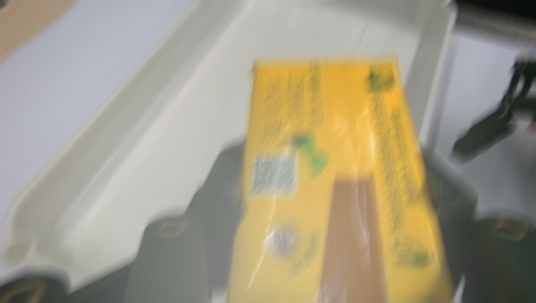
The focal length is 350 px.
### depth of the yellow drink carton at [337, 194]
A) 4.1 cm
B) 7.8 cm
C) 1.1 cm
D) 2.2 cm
B)

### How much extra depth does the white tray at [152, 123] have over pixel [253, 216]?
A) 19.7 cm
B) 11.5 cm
A)

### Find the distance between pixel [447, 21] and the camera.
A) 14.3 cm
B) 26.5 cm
B)

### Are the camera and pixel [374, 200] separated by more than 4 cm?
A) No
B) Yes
B)

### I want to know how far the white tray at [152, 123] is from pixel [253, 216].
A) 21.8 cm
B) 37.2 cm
A)

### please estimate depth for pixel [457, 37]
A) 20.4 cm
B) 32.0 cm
B)

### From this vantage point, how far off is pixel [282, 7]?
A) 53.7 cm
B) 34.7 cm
B)

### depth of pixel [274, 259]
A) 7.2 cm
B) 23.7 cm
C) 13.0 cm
A)

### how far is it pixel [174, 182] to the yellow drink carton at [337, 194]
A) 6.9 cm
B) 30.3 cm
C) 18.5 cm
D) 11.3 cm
C)

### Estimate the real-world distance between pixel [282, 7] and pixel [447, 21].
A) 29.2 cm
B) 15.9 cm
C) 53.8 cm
B)

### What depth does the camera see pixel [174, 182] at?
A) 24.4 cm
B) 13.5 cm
A)

